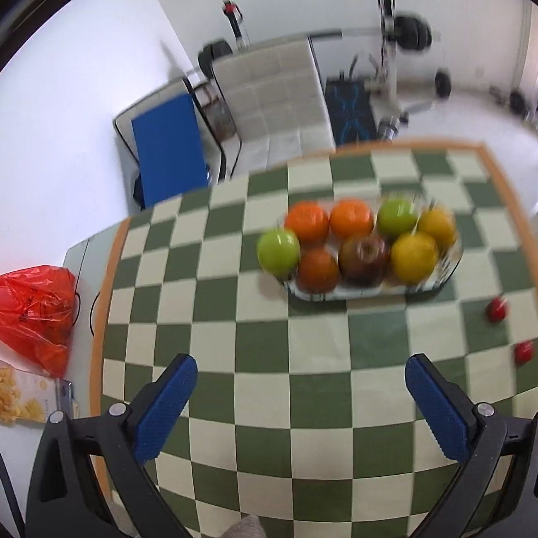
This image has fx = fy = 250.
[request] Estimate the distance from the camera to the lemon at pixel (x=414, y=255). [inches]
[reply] 10.9 inches
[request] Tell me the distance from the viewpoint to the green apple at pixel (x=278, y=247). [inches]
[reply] 12.2 inches
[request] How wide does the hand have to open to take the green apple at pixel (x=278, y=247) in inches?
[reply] 2.1 inches
